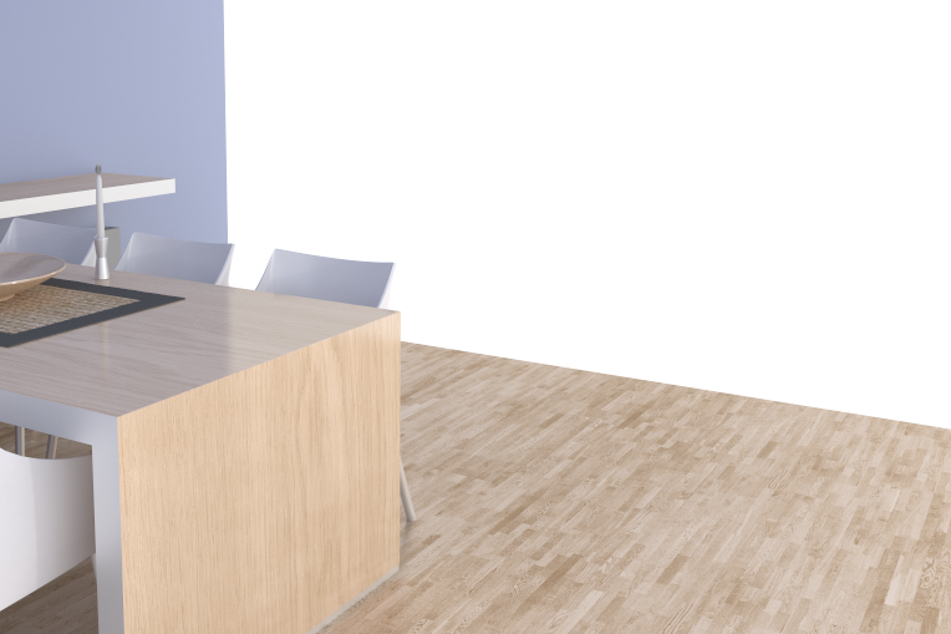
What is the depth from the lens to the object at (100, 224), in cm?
326.4
